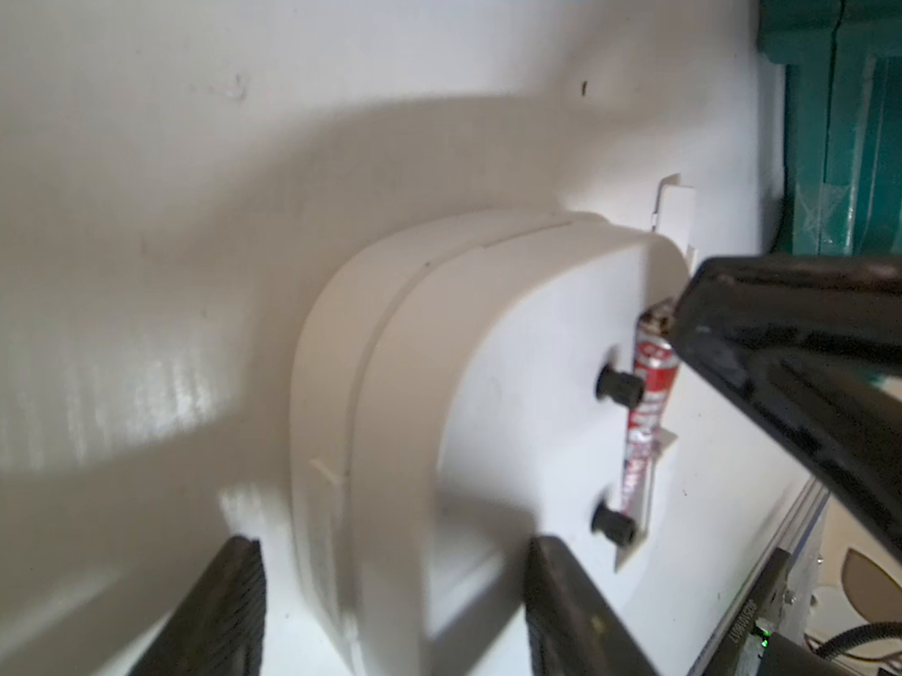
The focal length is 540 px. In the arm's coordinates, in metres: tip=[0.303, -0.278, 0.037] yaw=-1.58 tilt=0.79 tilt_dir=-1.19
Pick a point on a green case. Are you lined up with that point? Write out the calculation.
Green case: pixel (881, 24)
Where the gripper would land, going straight down: (394, 565)
Offset right in the image ≈ 0.210 m
Offset up in the image ≈ 0.107 m
Image right, in the arm's axes = (cos(yaw), sin(yaw)) = (cos(-1.58), sin(-1.58)) = (-0.009, -1.000)
Image up, in the arm's axes = (-sin(yaw), cos(yaw)) = (1.000, -0.009)
Move = offset right * image right + offset up * image up = 0.210 * (-0.009, -1.000) + 0.107 * (1.000, -0.009) = (0.105, -0.211) m
Goal = tip + move = (0.303, -0.278) + (0.105, -0.211) = (0.408, -0.489) m
Length of the move = sqrt(0.105^2 + (-0.211)^2) = 0.236 m
Lined up (within 0.02 m)? 0.236 >= 0.02, so no
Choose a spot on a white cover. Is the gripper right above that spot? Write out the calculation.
White cover: pixel (677, 205)
Where the gripper would land, going straight down: (394, 565)
Offset right in the image ≈ 0.153 m
Offset up in the image ≈ 0.047 m
Image right, in the arm's axes = (cos(yaw), sin(yaw)) = (cos(-1.58), sin(-1.58)) = (-0.009, -1.000)
Image up, in the arm's axes = (-sin(yaw), cos(yaw)) = (1.000, -0.009)
Move = offset right * image right + offset up * image up = 0.153 * (-0.009, -1.000) + 0.047 * (1.000, -0.009) = (0.046, -0.153) m
Goal = tip + move = (0.303, -0.278) + (0.046, -0.153) = (0.349, -0.431) m
Length of the move = sqrt(0.046^2 + (-0.153)^2) = 0.160 m
Lined up (within 0.02 m)? 0.160 >= 0.02, so no
